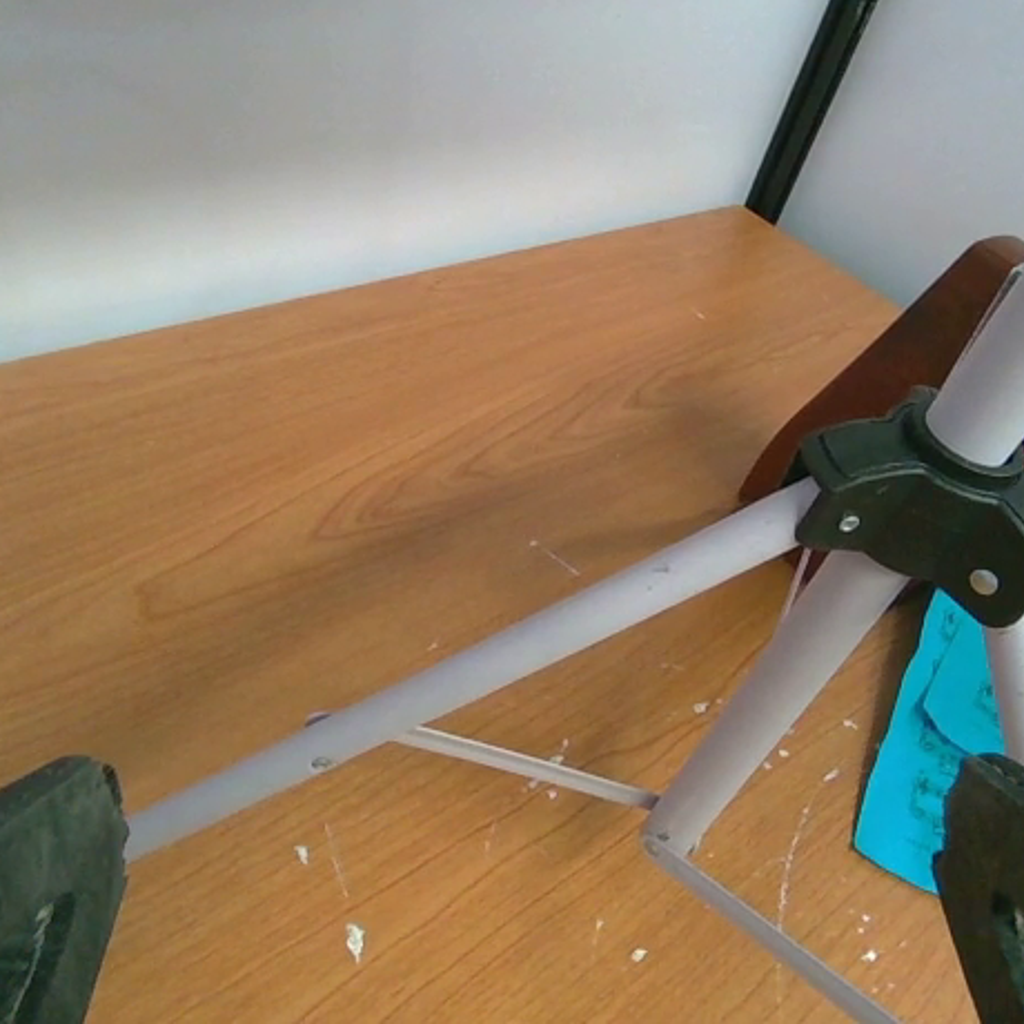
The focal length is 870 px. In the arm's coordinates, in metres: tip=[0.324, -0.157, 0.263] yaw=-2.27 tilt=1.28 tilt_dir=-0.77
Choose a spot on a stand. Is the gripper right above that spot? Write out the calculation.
Stand: pixel (479, 668)
Spot straight below the gripper: below the image
Offset right in the image ≈ 0.007 m
Offset up in the image ≈ 0.084 m
Image right, in the arm's axes = (cos(yaw), sin(yaw)) = (cos(-2.27), sin(-2.27)) = (-0.644, -0.765)
Image up, in the arm's axes = (-sin(yaw), cos(yaw)) = (0.765, -0.644)
Move = offset right × image right + offset up × image up = 0.007 × (-0.644, -0.765) + 0.084 × (0.765, -0.644) = (0.060, -0.059) m
New position = tip + move = (0.324, -0.157) + (0.060, -0.059) = (0.384, -0.216) m
Distance to move = √(0.060² + (-0.059)²) = 0.084 m
Lined up (within 0.02 m)? 0.084 ≥ 0.02, so no
